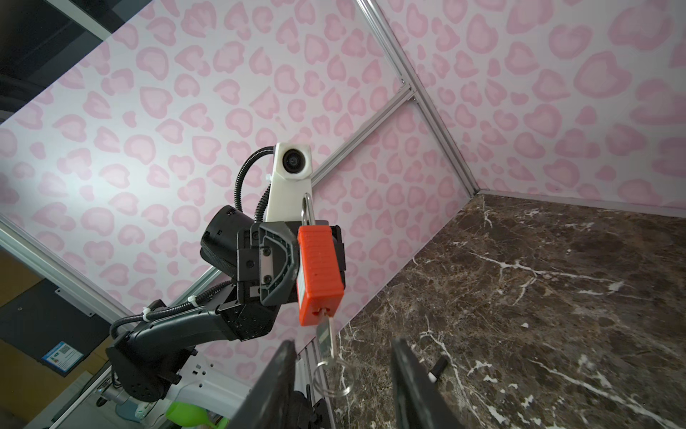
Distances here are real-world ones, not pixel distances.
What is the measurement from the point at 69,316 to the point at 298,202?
887 mm

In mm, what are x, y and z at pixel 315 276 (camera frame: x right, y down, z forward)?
(-14, 31, 130)

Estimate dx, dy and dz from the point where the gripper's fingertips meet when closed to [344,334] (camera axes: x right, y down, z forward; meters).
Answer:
(0.010, 0.290, 0.641)

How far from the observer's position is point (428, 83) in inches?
28.06

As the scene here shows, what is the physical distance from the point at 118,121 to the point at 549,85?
3.168ft

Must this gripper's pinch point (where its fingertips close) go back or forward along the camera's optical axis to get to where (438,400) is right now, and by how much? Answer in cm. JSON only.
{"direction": "back", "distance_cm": 3.0}

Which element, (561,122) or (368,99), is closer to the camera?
(561,122)

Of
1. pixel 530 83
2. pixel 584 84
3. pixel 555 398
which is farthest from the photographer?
pixel 530 83

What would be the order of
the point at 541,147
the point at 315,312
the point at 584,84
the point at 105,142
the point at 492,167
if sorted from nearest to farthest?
the point at 315,312 < the point at 584,84 < the point at 541,147 < the point at 105,142 < the point at 492,167

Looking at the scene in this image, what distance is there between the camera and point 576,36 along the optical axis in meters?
0.390

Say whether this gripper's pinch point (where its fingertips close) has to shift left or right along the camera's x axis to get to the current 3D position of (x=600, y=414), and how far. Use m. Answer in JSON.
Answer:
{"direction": "right", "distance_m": 0.330}

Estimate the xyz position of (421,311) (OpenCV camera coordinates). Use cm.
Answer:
(20.2, 22.6, 60.6)

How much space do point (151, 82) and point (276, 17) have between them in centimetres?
35.7

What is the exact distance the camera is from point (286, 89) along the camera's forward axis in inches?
26.77

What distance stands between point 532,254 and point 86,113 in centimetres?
107.5

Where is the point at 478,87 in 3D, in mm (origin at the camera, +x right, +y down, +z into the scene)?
(336, -294, 588)

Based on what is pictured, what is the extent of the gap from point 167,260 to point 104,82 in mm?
436

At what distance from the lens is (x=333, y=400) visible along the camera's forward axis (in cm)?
58.8

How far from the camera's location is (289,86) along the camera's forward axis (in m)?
0.681

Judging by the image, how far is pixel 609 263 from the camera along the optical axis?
1.358ft

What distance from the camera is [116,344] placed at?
1.157 ft

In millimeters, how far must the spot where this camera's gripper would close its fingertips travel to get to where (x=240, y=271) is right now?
151

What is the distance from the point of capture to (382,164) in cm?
78.3

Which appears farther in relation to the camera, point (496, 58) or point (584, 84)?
point (496, 58)

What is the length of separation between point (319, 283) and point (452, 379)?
0.461m

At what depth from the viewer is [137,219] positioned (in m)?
0.638
